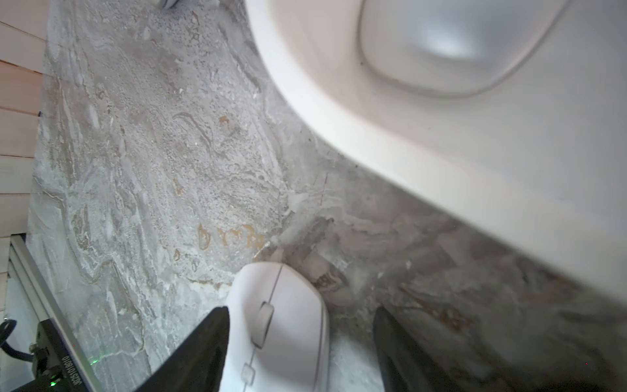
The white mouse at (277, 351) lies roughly 0.016 metres from the fingertips.
